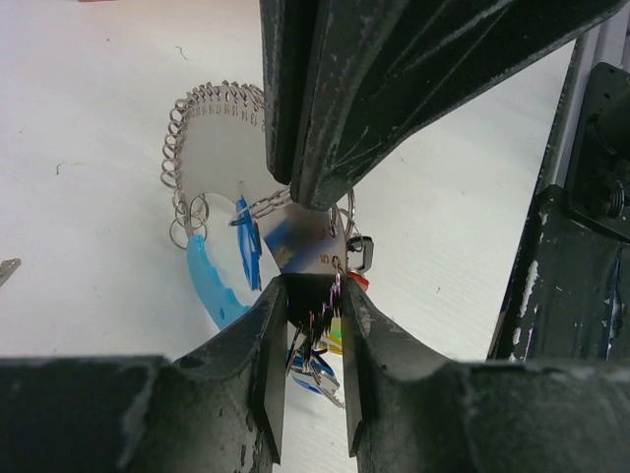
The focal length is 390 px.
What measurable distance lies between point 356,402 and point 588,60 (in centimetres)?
45.9

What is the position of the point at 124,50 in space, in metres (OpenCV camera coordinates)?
(-0.157, -0.148, 0.304)

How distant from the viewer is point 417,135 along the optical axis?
31.5 centimetres

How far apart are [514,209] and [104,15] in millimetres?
370

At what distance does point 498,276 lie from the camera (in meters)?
0.271

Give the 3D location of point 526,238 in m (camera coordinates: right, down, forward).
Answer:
(0.156, 0.002, 0.290)

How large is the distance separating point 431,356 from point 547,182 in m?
0.299

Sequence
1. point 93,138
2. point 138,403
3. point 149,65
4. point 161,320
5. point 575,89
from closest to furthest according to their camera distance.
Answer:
point 138,403 → point 161,320 → point 93,138 → point 149,65 → point 575,89

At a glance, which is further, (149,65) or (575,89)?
(575,89)

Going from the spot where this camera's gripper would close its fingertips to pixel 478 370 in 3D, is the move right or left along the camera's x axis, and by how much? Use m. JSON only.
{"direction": "right", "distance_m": 0.016}

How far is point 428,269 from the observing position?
264 millimetres

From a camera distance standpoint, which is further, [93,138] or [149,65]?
[149,65]

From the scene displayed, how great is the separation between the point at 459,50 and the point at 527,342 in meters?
0.234

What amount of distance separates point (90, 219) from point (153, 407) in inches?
9.66

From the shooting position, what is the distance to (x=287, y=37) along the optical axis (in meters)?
0.066

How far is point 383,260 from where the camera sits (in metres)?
0.261

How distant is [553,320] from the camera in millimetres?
260

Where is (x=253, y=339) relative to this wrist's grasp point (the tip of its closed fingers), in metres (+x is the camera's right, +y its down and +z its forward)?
(-0.013, 0.004, -0.062)

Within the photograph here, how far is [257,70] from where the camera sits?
31.7cm

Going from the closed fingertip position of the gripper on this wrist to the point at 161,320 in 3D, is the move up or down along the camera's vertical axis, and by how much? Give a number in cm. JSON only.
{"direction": "down", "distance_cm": 3.0}

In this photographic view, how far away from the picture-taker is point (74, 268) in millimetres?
228

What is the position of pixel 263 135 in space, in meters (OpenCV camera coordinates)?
(-0.022, -0.038, 0.145)

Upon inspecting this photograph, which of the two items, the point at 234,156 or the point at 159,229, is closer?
the point at 234,156

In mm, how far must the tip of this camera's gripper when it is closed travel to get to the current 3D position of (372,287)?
110

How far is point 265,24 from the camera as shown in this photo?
6.9 centimetres

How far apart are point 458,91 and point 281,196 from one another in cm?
7.4

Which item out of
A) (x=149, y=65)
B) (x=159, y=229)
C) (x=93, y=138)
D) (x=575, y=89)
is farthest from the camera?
(x=575, y=89)
